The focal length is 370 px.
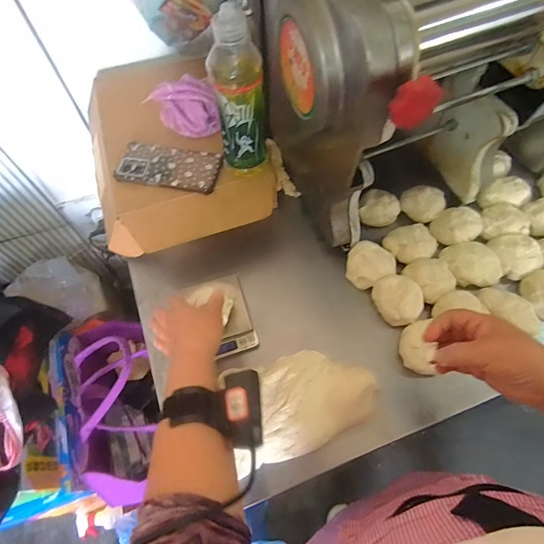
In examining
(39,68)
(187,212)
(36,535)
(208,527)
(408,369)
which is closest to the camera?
(208,527)

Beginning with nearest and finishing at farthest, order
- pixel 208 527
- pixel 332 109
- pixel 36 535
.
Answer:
pixel 208 527 < pixel 332 109 < pixel 36 535

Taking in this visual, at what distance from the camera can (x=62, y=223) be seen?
39.97 inches

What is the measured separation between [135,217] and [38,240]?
66.1 cm

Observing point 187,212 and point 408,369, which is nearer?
point 408,369

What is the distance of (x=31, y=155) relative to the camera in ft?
2.828

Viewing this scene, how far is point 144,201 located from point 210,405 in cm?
35.2

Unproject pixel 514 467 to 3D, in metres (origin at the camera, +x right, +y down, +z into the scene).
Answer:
(0.652, 0.528, 1.000)

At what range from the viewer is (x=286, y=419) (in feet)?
1.500

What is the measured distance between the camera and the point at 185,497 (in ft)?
0.979

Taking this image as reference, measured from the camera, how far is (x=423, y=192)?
2.033ft

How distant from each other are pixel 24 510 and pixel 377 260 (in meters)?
0.761

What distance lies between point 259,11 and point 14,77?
598 mm

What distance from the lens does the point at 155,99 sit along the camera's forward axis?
65.3 cm

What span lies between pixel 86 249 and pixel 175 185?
0.687 meters

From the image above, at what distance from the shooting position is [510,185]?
24.69 inches

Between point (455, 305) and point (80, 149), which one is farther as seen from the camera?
point (80, 149)

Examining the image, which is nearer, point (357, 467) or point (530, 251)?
point (530, 251)

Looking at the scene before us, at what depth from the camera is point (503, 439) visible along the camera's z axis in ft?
3.344

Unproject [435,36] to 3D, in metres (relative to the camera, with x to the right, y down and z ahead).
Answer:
(0.212, -0.305, 0.482)

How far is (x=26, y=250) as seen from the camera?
3.472 ft

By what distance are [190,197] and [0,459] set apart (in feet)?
1.631

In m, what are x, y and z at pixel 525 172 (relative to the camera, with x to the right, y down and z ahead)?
(0.464, -0.181, 0.678)
